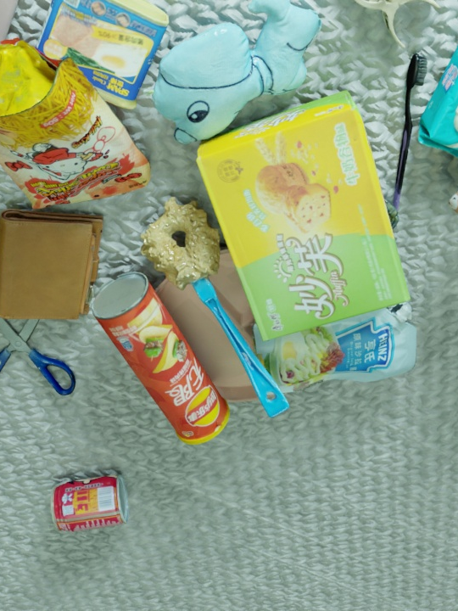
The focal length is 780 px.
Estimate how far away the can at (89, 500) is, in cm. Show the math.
Edges: (51, 509), (126, 498)
Actual size across the line of sight ≈ 10.2 cm
Apparent size = sqrt((126 - 51)^2 + (509 - 498)^2) = 76 px
Depth = focal length * actual size / apparent size = 780 * 10.2 / 76 = 104.7 cm
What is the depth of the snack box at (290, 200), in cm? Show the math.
Edges: (273, 114), (340, 320)
Actual size across the line of sight ≈ 21.5 cm
Apparent size = sqrt((340 - 273)^2 + (320 - 114)^2) = 217 px
Depth = focal length * actual size / apparent size = 780 * 21.5 / 217 = 77.3 cm
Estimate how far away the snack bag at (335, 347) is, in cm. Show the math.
Edges: (260, 359), (417, 336)
Actual size across the line of sight ≈ 18.2 cm
Apparent size = sqrt((417 - 260)^2 + (359 - 336)^2) = 159 px
Depth = focal length * actual size / apparent size = 780 * 18.2 / 159 = 89.3 cm
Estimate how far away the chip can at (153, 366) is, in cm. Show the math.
Edges: (110, 281), (211, 439)
Actual size across the line of sight ≈ 20.9 cm
Apparent size = sqrt((211 - 110)^2 + (439 - 281)^2) = 188 px
Depth = focal length * actual size / apparent size = 780 * 20.9 / 188 = 86.7 cm
